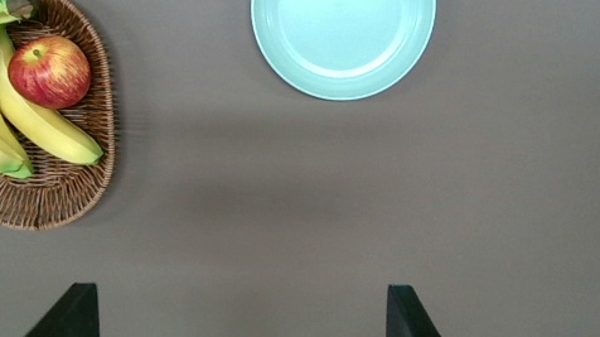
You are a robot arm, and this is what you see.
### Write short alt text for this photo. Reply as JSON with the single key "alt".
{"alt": "A wicker basket of fruit and a light turquoise plate on a grey surface, with two dark gripper fingers at the bottom edge"}

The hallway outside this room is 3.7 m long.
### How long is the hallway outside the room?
The hallway is 3.7 m long.

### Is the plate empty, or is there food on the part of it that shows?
It looks empty

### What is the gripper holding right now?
Nothing

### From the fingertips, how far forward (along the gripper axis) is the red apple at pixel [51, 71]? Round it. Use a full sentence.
In the pointing direction, the distance still to close between the jaws and the red apple at pixel [51, 71] is 33cm.

